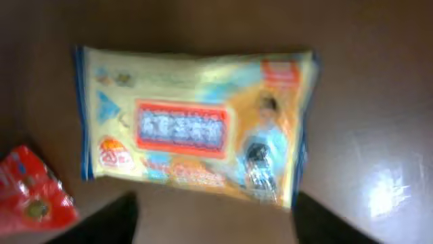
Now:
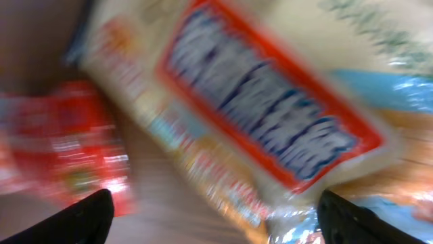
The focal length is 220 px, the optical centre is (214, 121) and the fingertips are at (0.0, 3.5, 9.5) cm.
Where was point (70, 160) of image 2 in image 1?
[26, 198]
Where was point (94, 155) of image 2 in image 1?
[41, 190]
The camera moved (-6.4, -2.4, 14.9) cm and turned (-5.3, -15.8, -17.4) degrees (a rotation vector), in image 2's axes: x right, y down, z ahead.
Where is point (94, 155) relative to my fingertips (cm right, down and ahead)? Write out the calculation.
Same point in image 1: (41, 190)
Lens distortion: small
Corrected for the turn = (41, 190) rotated by (5.3, 15.8, 17.4) degrees = (117, 122)
Shift in y = 122 - 155 = -33 px
Pixels from centre = 122 - 121 = 1 px
Depth = (focal length * move down - pixels from centre * move ahead) / shift = (220 * (-2.4) - 1 * 14.9) / (-33) = (-528 - 14.9) / (-33) = -542.9 / (-33) = 16.5 cm
Right of the camera = (x - centre x) * depth / focal length = (94 - 214) * 16.5 / 220 = -9.0 cm
Down from the camera = (y - centre y) * depth / focal length = (155 - 121) * 16.5 / 220 = 2.5 cm
Offset = (right, down, depth) - fingertips = (-9.0, 2.5, 16.5) - (0.0, 3.5, 9.5) = (-9.0, -1.0, 7.0) cm
Between the fingers? no
